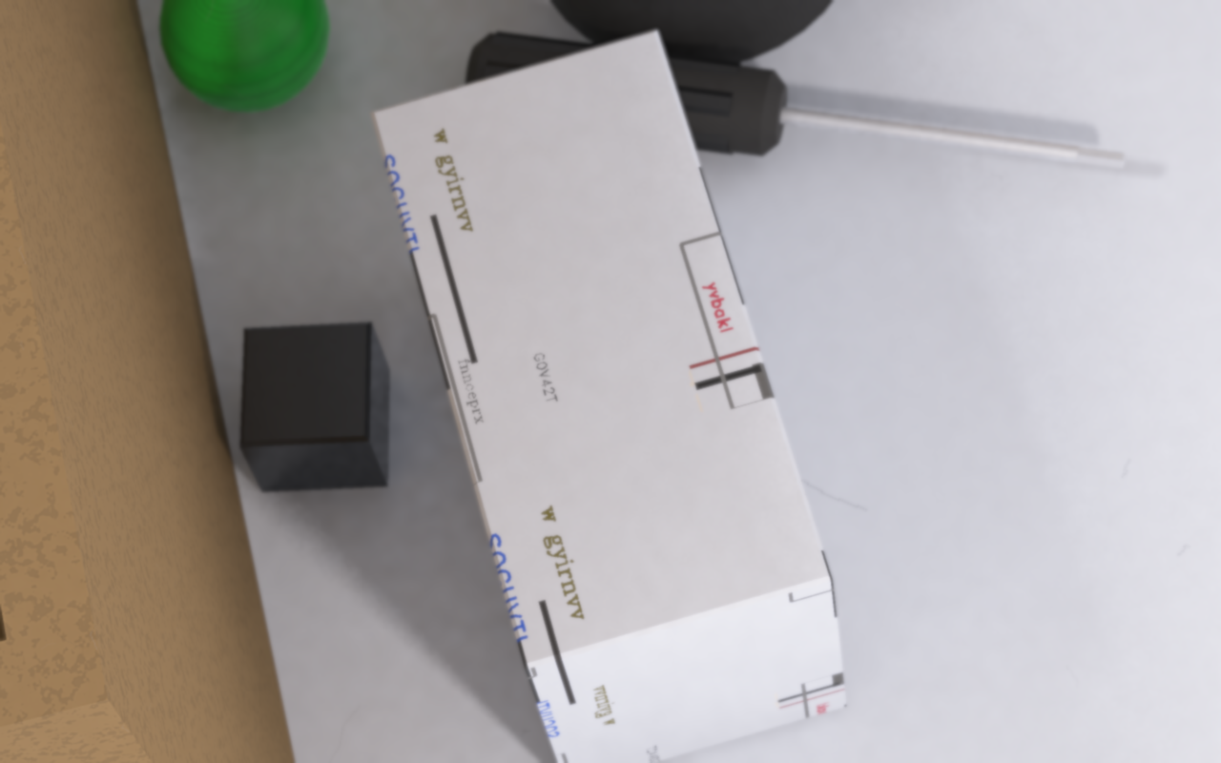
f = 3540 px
Operator: Find how much deeper the spot at 736,28 is than the spot at 250,732 in this image.
Robot: 10.6 cm, approximately.
Operator: Work out how far the box seen at 613,408 is from the camera's viewpoint.
Robot: Roughly 67.3 cm.
Operator: The cube seen at 315,407: more than 100 cm from the lens or not?
Robot: No.
